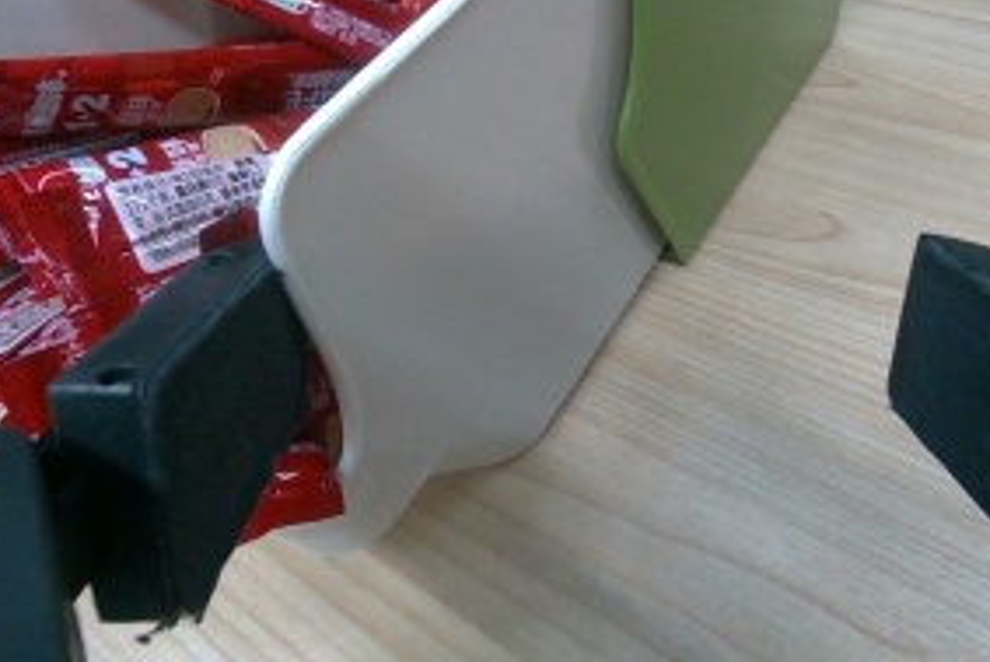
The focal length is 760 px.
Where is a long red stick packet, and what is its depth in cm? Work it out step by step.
Pixel: (187, 89)
Edges: (126, 54), (131, 128)
Size in the image = √((131 − 126)² + (128 − 54)²) = 74 px
Physical size ≈ 1.6 cm
Depth = focal length × physical size / size in the image = 760 × 1.6 / 74 = 16.4 cm
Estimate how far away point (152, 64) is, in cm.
16.3
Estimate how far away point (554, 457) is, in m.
0.176
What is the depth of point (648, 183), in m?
0.171
